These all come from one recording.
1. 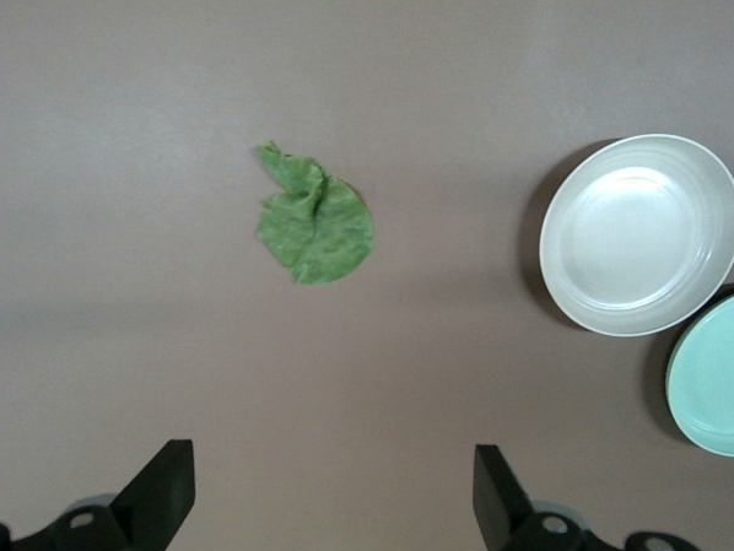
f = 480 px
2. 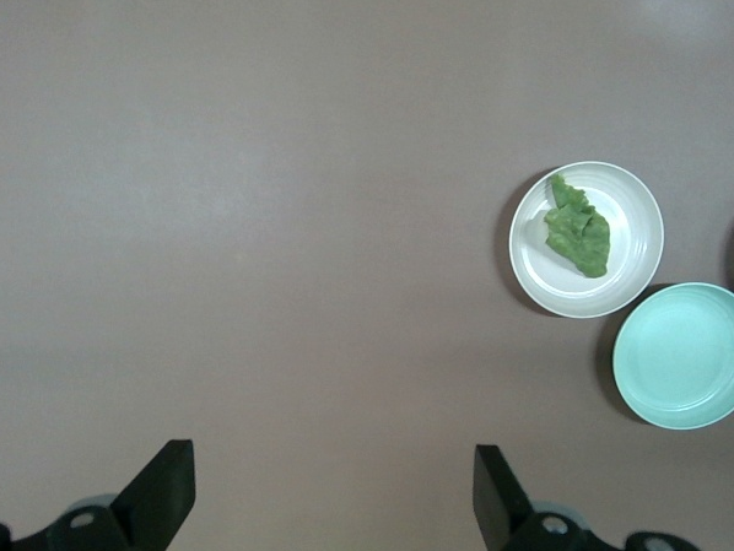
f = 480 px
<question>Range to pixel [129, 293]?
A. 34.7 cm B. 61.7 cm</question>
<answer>B</answer>
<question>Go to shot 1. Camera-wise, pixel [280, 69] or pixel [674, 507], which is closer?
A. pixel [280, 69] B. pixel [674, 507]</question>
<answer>A</answer>
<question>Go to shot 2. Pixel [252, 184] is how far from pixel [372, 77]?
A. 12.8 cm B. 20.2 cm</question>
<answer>B</answer>
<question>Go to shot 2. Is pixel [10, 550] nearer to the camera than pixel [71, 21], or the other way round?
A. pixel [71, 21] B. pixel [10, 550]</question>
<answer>B</answer>
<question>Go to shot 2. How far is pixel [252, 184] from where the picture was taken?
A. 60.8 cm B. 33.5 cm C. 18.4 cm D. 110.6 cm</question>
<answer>A</answer>
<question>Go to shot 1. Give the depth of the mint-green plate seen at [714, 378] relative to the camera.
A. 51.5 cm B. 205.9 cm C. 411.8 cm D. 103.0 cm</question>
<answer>A</answer>
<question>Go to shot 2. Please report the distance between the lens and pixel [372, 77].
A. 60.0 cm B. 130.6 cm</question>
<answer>A</answer>
